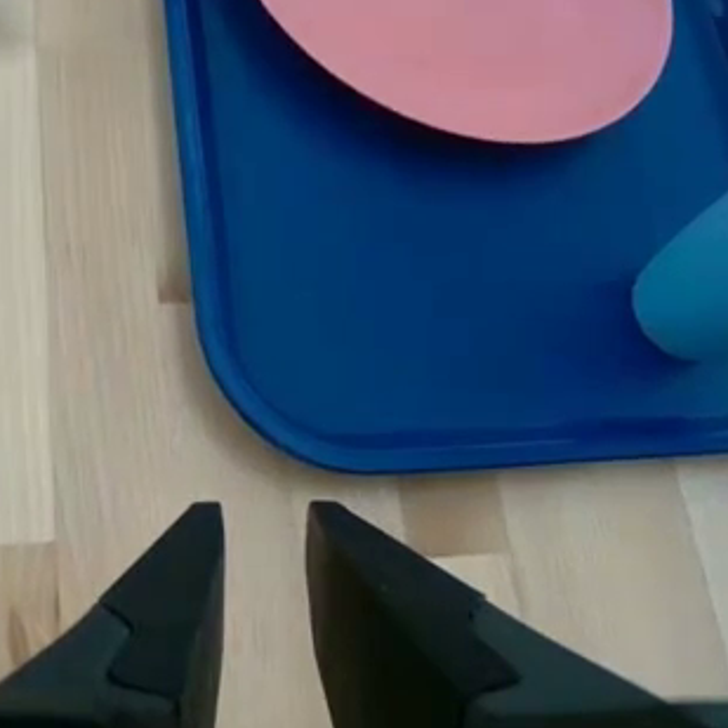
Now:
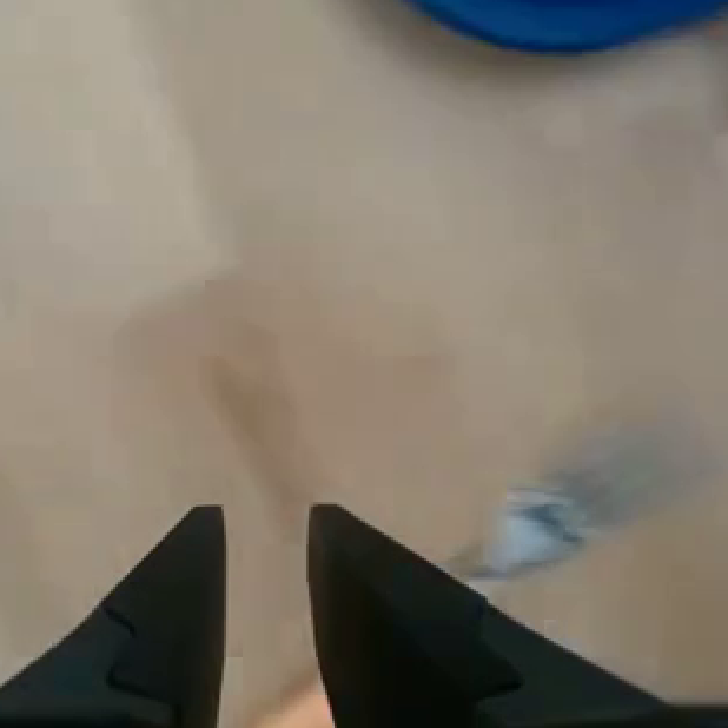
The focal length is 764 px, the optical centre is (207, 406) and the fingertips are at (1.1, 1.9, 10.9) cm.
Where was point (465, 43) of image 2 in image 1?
[266, 448]
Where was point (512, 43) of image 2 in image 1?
[297, 454]
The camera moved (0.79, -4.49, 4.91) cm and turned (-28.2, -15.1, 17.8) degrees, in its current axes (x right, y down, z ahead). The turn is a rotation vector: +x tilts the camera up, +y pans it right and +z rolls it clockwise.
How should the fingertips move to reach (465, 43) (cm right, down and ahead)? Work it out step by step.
Same point in image 1: (266, 448)
Lens distortion: small
With the camera's turn undone = (266, 448) rotated by (28.2, 15.1, -17.8) degrees = (444, -18)
Parallax in y = -18 − 43 = -61 px
Pixels from centre = -18 − 406 = -424 px
Depth = (focal length × move down − pixels from centre × move ahead) / parallax = (764 × (-4.49) − (-424) × 4.91) / (-61) = (-3430.36 − (-2081.84)) / (-61) = -1348.52 / (-61) = 22.1 cm
Right of the camera = (x − centre x) × depth / focal length = (465 − 207) × 22.1 / 764 = 7.5 cm
Down from the camera = (y − centre y) × depth / focal length = (43 − 406) × 22.1 / 764 = -10.5 cm
From the fingertips = (right, down, depth) − fingertips = (7.5, -10.5, 22.1) − (1.1, 1.9, 10.9) = (6.4, -12.4, 11.2) cm
Between the fingers? no
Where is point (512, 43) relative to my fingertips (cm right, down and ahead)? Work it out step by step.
Same point in image 1: (297, 454)
Lens distortion: too large to triangulate
Depth by eye ≈ 20.0 cm
Right of the camera ≈ 8.1 cm
Down from the camera ≈ -9.6 cm
From the fingertips = (right, down, depth) − fingertips = (8.1, -9.6, 20.0) − (1.1, 1.9, 10.9) = (7.0, -11.5, 9.1) cm
Between the fingers? no
